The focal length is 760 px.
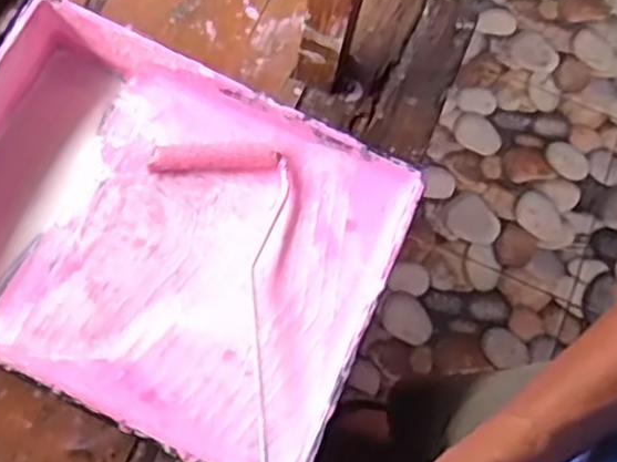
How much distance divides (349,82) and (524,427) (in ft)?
1.380

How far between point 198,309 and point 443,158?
1.039 metres

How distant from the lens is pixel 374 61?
2.401 ft

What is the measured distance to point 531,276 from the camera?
1.491 metres

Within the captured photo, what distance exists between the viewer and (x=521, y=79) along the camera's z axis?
1.619 meters

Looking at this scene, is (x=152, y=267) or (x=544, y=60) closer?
(x=152, y=267)

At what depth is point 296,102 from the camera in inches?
27.69

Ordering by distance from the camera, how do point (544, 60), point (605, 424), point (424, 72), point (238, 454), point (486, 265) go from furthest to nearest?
point (544, 60), point (486, 265), point (424, 72), point (238, 454), point (605, 424)

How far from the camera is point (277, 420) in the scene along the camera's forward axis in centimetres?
58.4

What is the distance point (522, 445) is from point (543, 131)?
1326 mm

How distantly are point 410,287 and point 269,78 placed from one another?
0.817 meters

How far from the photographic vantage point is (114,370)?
22.91 inches

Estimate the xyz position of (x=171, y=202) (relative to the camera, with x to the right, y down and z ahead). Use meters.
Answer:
(-0.115, -0.024, 0.633)

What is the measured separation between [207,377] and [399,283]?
0.902 metres

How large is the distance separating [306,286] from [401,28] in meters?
0.286

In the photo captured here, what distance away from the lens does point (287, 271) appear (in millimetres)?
622

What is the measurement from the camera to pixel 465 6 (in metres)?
1.716

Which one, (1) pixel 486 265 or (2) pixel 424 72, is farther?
(1) pixel 486 265

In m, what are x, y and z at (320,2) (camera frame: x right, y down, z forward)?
(0.010, -0.177, 0.587)

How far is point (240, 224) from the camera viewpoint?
62.7 cm

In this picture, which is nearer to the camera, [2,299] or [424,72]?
[2,299]

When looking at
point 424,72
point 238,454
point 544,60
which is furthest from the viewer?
point 544,60

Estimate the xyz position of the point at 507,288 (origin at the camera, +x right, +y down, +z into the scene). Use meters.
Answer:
(0.370, 0.106, 1.478)
